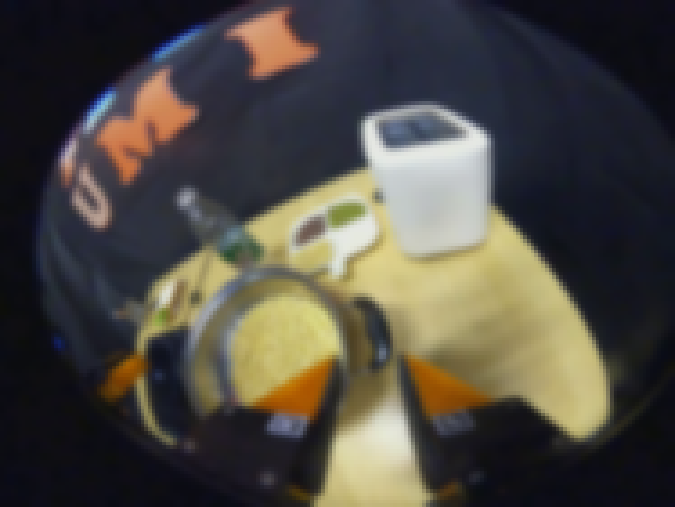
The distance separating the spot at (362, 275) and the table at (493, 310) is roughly 17 centimeters.
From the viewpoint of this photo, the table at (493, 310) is 19 centimeters away.
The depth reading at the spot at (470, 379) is 16 centimeters.
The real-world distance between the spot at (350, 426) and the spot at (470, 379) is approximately 13 centimeters.
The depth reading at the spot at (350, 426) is 17 centimeters.
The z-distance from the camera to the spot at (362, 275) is 30 centimeters.
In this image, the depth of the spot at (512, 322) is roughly 17 centimeters.
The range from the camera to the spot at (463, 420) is 5 centimeters.
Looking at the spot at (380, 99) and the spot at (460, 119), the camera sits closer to the spot at (460, 119).
